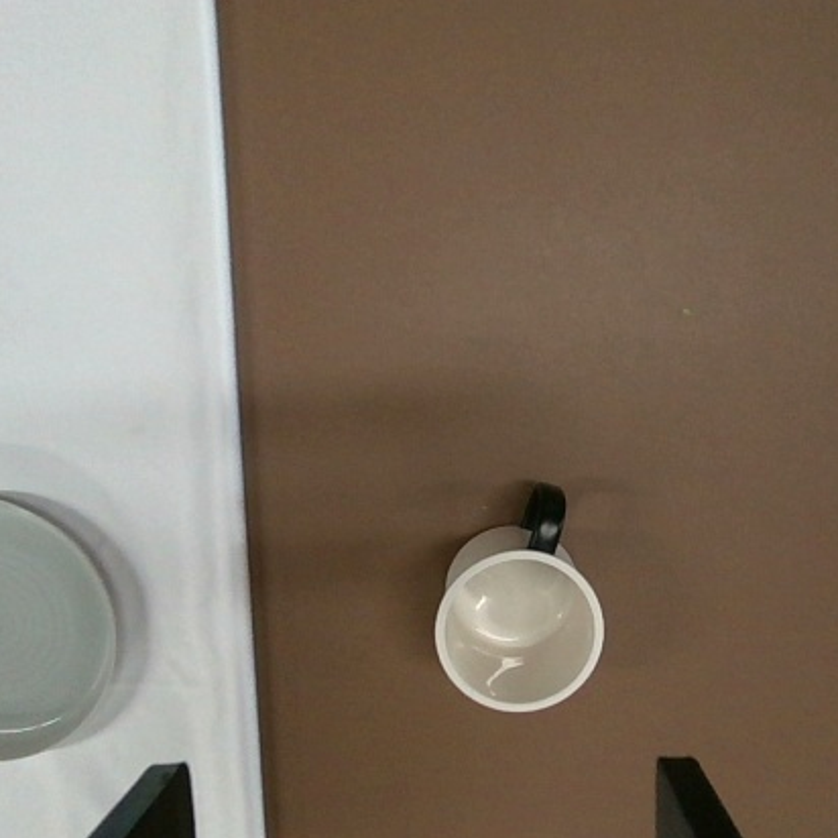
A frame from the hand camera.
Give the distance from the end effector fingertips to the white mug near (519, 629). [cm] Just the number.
37.2
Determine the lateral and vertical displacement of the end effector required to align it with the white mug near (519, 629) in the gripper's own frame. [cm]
4.3 right, then 7.9 down
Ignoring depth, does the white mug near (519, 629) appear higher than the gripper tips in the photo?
yes
